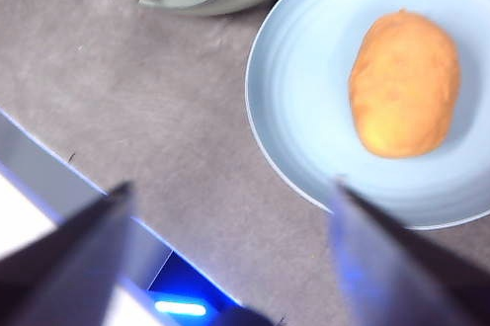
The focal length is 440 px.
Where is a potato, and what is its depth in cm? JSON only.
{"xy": [404, 82], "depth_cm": 24.7}
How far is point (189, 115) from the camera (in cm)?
35.8
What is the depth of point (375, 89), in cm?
25.3
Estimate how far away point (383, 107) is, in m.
0.249
